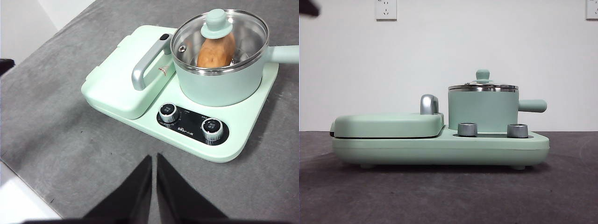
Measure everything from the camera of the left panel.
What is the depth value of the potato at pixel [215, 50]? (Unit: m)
0.352m
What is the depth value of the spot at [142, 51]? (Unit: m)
0.482m
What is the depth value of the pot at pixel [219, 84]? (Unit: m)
0.332m
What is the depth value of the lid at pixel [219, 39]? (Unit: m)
0.344m
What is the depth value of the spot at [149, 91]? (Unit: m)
0.408m
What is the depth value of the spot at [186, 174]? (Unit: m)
0.377m
